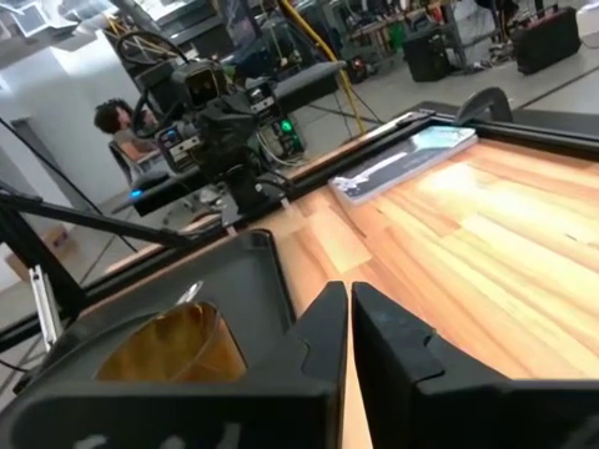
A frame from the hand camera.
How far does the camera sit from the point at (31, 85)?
~495.9 centimetres
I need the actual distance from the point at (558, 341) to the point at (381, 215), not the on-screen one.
~28.8 centimetres
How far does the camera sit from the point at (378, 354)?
~7.6 centimetres
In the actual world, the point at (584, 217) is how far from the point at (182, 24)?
~524.5 centimetres
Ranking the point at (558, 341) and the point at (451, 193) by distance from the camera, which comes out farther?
the point at (451, 193)
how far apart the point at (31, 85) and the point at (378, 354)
~610.6 centimetres
